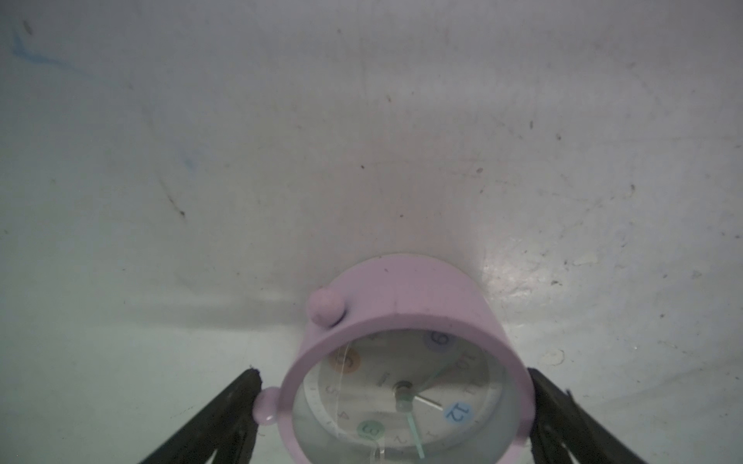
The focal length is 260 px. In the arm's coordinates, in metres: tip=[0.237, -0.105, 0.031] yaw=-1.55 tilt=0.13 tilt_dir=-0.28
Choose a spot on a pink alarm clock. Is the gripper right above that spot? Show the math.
Pink alarm clock: pixel (402, 306)
Where the gripper would land: (384, 380)
Offset right in the image ~ 0.005 m
Offset up in the image ~ 0.038 m
Image right, in the arm's axes = (cos(yaw), sin(yaw)) = (cos(-1.55), sin(-1.55)) = (0.021, -1.000)
Image up, in the arm's axes = (-sin(yaw), cos(yaw)) = (1.000, 0.021)
Move = offset right * image right + offset up * image up = 0.005 * (0.021, -1.000) + 0.038 * (1.000, 0.021) = (0.038, -0.004) m
New position = tip + move = (0.237, -0.105) + (0.038, -0.004) = (0.275, -0.109) m
Length of the move = sqrt(0.038**2 + (-0.004)**2) = 0.038 m
Lined up (within 0.02 m)? 0.038 >= 0.02, so no
